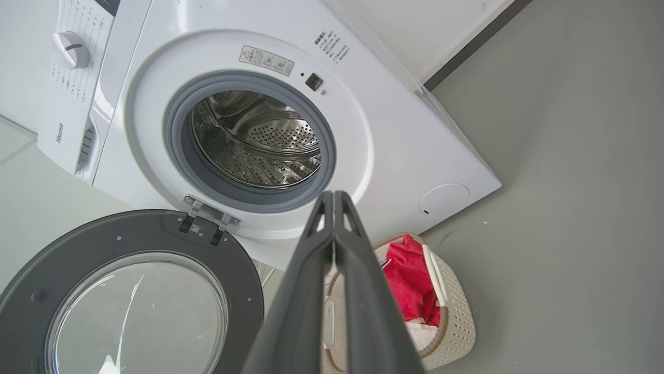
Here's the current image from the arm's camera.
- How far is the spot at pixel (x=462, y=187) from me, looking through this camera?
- About 56.8 cm from the camera.
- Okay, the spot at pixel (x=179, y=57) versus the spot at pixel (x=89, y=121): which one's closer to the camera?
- Pretty sure it's the spot at pixel (x=179, y=57).
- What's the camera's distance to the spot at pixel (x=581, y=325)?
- Estimated at 37.9 cm.
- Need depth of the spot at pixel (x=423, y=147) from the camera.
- Somewhere near 49.6 cm.
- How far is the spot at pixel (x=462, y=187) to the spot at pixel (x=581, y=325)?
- The distance is about 30.3 cm.
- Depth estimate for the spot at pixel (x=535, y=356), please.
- 40.5 cm, roughly.
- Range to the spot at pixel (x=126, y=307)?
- Approximately 47.1 cm.
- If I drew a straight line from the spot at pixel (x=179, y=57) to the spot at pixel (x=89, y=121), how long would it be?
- I get 24.0 cm.
